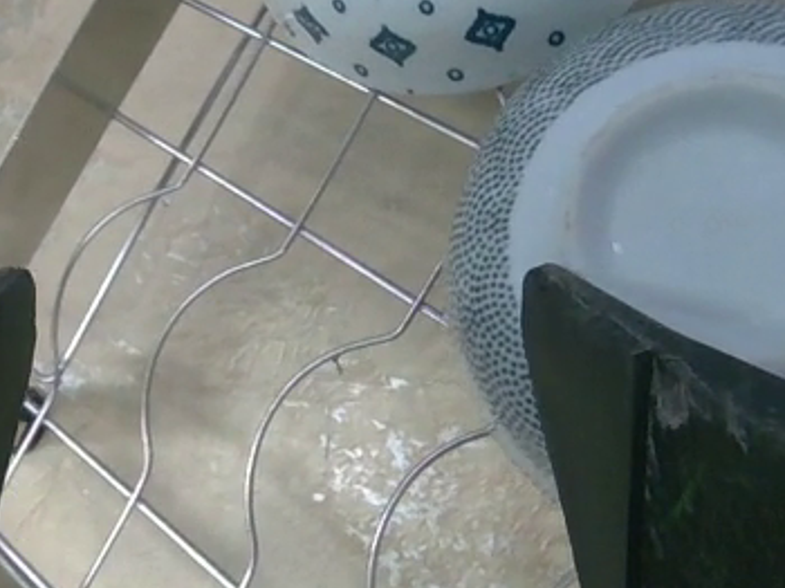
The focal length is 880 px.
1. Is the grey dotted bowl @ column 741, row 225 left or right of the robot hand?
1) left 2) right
2
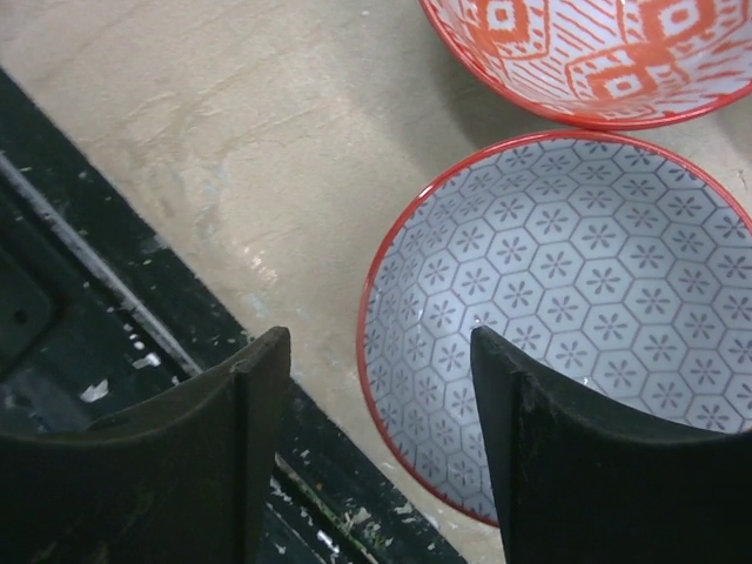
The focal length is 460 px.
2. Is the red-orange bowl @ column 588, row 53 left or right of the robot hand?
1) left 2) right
2
